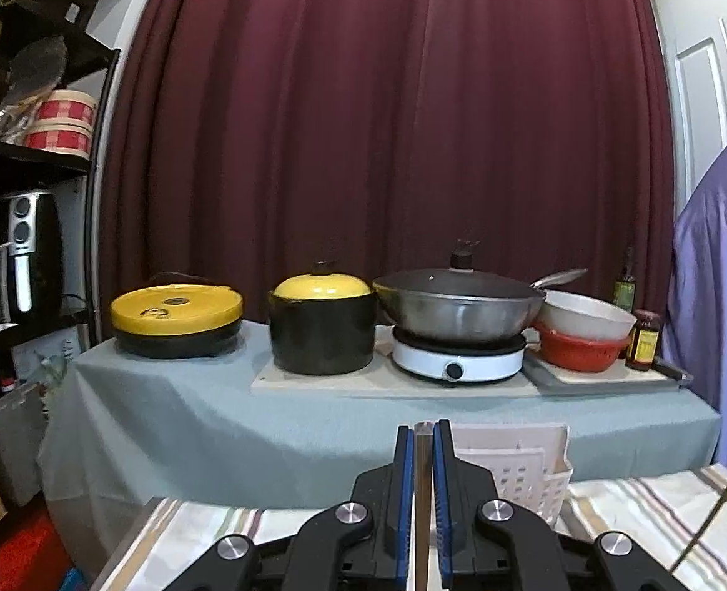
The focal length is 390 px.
Q1. Please verify whether the lens is less than 0.99 m from the point at pixel 486,364. (yes/no)
A1. yes

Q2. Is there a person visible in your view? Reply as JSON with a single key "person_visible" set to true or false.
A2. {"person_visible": false}

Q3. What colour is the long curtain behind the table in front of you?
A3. Dark maroon

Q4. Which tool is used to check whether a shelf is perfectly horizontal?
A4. A spirit level

Q5. What is the depth value of the yellow-lidded pan at pixel 178,321 in m? Tell me briefly.
A5. I'd estimate 0.649 m.

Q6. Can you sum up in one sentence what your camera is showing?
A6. My gripper holds a thin upright stick in front of a cloth-covered table with pots, a large pan and bowls on it, with a long dark curtain behind.

